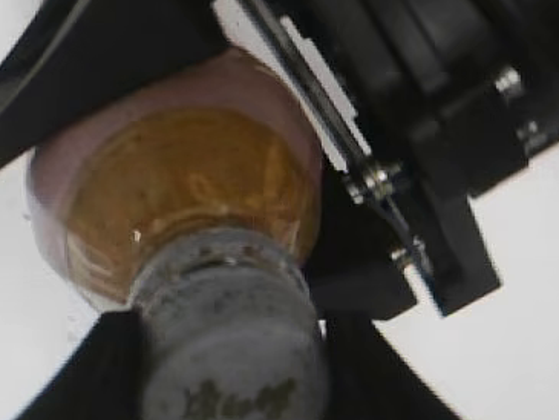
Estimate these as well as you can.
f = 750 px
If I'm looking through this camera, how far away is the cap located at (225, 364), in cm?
10.1 centimeters
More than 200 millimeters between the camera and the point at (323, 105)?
Nope
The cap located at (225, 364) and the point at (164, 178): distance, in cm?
4.0 centimeters
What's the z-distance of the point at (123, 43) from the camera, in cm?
12.5 centimeters
